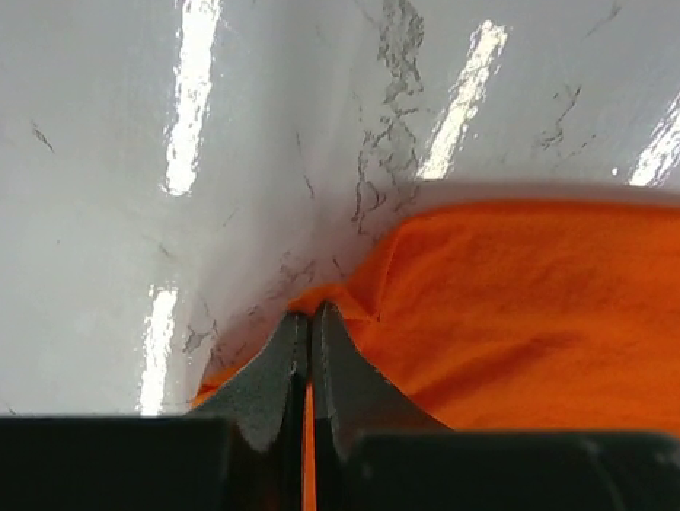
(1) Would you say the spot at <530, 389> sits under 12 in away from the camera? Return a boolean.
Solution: true
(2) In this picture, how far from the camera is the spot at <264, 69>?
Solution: 140 mm from the camera.
